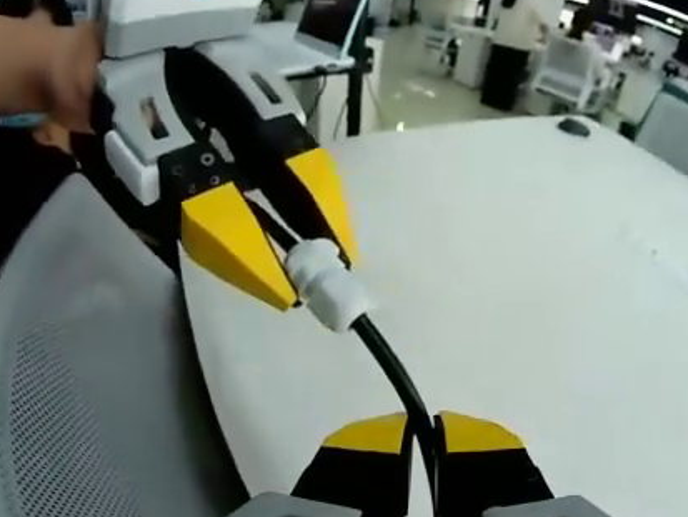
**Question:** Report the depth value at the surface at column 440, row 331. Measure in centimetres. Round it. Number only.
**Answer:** 32

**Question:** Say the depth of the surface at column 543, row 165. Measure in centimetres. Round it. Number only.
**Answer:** 59

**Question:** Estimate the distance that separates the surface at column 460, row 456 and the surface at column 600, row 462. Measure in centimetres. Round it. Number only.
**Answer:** 25

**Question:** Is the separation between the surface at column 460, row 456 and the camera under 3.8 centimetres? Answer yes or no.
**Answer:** No.

